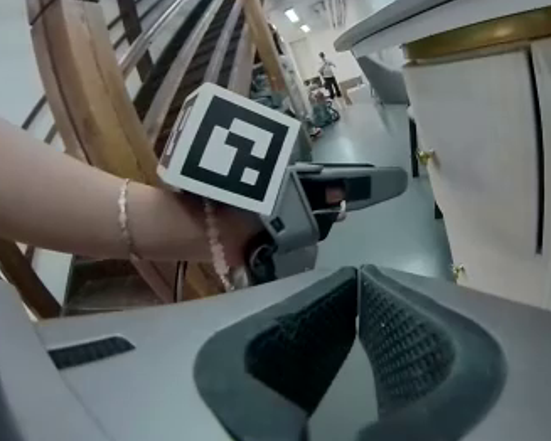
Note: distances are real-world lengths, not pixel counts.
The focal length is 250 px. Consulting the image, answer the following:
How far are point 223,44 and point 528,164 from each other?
67.64 inches

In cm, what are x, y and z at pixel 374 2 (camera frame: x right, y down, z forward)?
(106.1, -260.3, 216.6)

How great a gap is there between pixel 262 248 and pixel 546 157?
9.73 inches

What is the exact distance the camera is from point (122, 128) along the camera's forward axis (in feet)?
2.141

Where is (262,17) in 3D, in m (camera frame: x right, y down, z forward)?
(-0.260, -1.924, 2.040)

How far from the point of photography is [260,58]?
226.6 centimetres

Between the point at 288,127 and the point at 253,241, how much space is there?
0.092 meters

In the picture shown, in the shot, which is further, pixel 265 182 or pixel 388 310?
pixel 265 182

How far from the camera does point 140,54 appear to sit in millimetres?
788

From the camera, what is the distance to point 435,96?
206 millimetres

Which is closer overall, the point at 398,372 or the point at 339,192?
the point at 398,372

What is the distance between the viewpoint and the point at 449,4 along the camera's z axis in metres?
0.085

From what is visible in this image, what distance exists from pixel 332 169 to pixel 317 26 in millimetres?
4596

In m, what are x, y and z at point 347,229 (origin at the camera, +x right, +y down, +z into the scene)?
(0.359, 0.057, 1.289)

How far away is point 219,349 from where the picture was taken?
6.6 cm

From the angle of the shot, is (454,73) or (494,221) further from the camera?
(494,221)

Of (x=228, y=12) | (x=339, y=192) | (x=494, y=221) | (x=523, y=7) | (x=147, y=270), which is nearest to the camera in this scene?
(x=523, y=7)

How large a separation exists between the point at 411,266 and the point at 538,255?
73.4 cm

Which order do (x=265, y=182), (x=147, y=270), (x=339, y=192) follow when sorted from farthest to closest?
(x=147, y=270) > (x=339, y=192) > (x=265, y=182)

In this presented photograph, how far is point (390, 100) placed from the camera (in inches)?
34.20

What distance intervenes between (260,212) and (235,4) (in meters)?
2.414

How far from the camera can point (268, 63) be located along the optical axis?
2.262m

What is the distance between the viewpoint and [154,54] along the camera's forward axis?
2.757 meters
